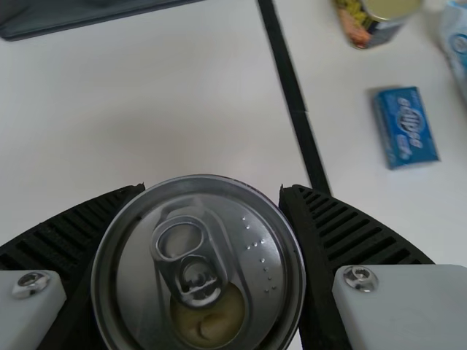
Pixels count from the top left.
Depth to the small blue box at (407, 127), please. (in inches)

10.6 inches

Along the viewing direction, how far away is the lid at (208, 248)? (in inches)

3.0 inches

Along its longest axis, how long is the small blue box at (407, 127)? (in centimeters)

7.8 centimeters

